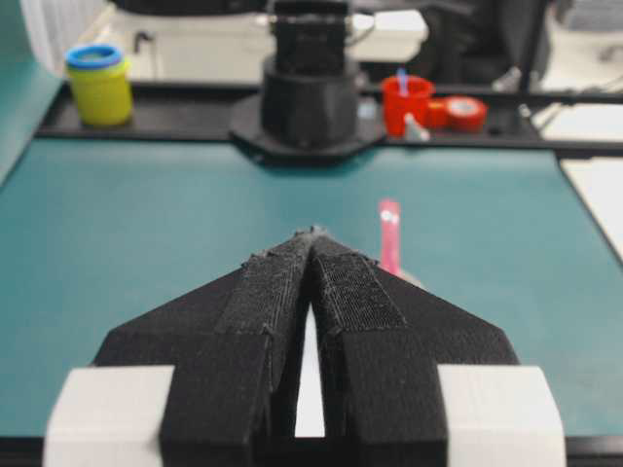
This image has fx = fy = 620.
So how far away from us is point (83,309) in this picture? I need it in centimetres. Answer in a sentence. Its depth is about 51.4 cm.
Along the viewing direction, how far away is the yellow cup? I need it in centimetres. Tell me briefly. Approximately 75.2 cm.
camera to point (113,63) distance pls
I need it in centimetres. Tell me briefly. Approximately 75.9 cm.
